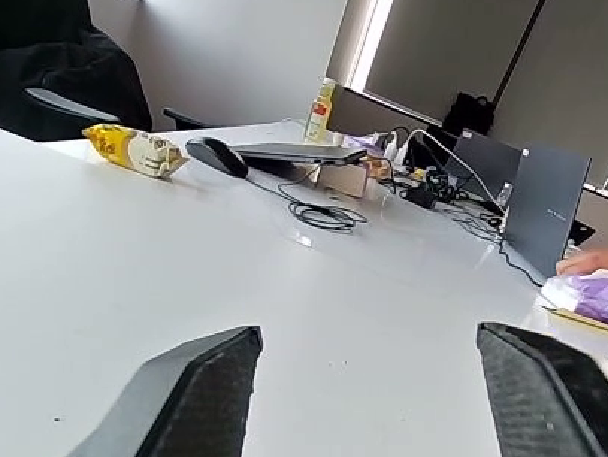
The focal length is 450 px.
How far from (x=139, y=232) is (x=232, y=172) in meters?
0.336

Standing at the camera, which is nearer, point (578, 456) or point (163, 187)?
point (578, 456)

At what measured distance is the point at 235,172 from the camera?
75.5 centimetres

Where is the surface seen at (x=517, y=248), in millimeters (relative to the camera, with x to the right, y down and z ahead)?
(498, 44, 1017)

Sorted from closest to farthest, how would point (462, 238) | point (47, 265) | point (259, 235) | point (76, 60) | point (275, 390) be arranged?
point (275, 390) → point (47, 265) → point (259, 235) → point (462, 238) → point (76, 60)

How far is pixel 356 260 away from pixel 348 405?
0.301 m

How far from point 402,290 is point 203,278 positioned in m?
0.239

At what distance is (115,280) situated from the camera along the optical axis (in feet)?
1.110

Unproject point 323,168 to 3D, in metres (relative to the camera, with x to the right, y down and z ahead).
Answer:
(0.042, -0.119, 0.954)

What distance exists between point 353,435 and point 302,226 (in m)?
0.403

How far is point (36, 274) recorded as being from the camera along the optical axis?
0.315 m

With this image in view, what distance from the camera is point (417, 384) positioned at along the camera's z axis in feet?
1.066

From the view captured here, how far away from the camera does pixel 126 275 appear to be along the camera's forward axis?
350mm

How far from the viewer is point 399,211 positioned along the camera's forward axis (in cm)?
99.5

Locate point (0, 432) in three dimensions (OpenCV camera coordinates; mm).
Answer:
(-125, 85, 192)

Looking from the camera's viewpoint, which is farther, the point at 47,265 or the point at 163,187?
the point at 163,187

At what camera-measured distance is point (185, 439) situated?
0.064 metres

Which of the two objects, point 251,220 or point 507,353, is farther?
point 251,220

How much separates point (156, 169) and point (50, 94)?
2.727ft

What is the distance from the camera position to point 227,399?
8.1cm

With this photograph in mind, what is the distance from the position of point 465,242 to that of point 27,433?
0.856 m

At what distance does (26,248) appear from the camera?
34.2 centimetres

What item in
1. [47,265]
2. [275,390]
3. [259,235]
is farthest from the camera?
[259,235]
